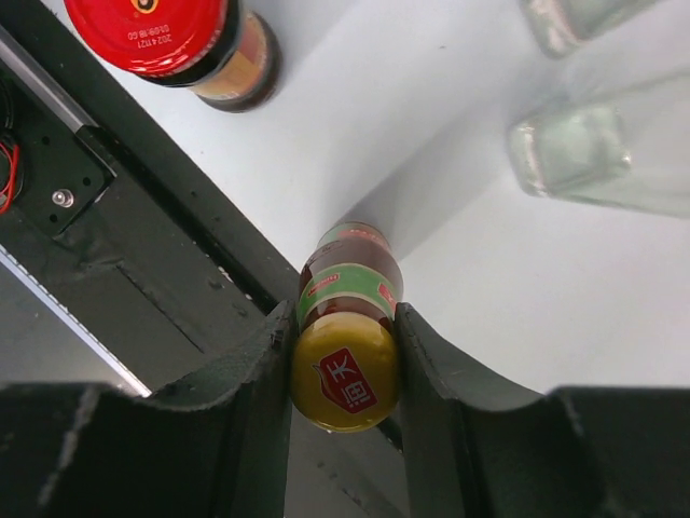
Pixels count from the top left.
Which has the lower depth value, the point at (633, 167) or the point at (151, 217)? The point at (633, 167)
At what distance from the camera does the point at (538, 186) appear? About 297mm
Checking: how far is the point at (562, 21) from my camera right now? About 278mm
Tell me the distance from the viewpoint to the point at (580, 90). About 286mm
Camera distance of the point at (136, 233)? About 318mm
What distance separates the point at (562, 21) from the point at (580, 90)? About 47mm
